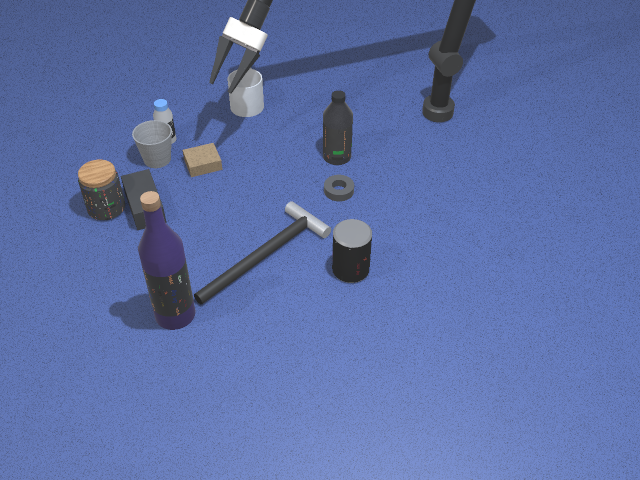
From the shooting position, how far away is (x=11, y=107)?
6.123ft

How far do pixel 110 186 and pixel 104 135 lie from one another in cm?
30.1

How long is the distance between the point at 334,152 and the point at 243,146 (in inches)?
8.81

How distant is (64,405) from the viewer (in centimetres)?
129.2

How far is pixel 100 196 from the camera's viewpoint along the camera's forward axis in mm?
1542

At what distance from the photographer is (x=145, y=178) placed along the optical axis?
1.616m

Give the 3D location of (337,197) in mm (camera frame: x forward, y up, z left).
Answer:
(1632, 92, -38)

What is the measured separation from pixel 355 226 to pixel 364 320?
0.178 m

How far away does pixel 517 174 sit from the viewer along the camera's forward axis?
1.703 m

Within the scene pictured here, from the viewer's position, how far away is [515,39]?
208.6cm

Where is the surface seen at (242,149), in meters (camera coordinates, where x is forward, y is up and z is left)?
(1.759, 0.210, 0.180)

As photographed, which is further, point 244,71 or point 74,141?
point 74,141

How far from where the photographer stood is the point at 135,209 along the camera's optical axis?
1.551m

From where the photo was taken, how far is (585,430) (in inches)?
49.71

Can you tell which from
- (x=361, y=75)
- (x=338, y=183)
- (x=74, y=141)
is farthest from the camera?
(x=361, y=75)

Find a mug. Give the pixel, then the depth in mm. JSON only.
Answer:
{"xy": [247, 97], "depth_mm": 1802}

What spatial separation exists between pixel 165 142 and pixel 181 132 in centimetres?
14.6

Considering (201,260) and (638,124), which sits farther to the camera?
(638,124)
